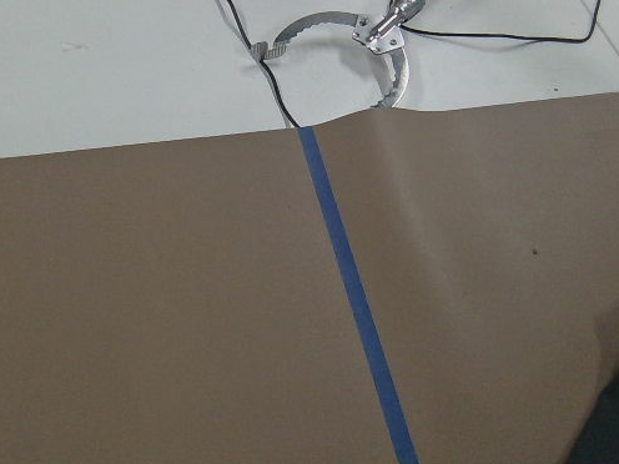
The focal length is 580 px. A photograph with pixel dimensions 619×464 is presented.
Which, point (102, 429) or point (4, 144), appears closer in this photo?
point (102, 429)

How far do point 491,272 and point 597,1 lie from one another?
1.618 ft

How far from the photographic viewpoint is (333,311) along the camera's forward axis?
1.072 ft

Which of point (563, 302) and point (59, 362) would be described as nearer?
point (59, 362)

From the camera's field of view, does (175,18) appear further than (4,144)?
Yes

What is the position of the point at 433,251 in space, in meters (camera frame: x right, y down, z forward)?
(0.075, 0.012, 0.356)

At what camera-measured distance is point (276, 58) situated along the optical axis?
555 millimetres

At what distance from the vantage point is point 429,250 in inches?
13.98

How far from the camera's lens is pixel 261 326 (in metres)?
0.316

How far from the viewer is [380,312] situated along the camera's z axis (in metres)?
0.330

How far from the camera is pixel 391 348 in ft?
1.054

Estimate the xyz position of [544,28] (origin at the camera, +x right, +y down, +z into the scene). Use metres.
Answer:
(0.260, -0.226, 0.643)

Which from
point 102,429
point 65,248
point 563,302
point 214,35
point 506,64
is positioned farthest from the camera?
point 506,64

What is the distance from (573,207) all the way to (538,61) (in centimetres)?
28.7

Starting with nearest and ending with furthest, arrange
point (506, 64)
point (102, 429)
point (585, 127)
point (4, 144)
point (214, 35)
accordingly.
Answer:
point (102, 429)
point (585, 127)
point (4, 144)
point (214, 35)
point (506, 64)

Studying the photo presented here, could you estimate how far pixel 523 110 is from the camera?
42.3 cm

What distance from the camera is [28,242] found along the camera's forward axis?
1.043ft

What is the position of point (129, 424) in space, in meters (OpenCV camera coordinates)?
(-0.087, 0.093, 0.282)

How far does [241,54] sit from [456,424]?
392 millimetres

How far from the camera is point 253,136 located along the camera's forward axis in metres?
0.375

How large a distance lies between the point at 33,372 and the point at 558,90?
1.787ft

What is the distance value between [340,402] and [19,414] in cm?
15.7

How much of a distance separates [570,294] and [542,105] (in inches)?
5.92
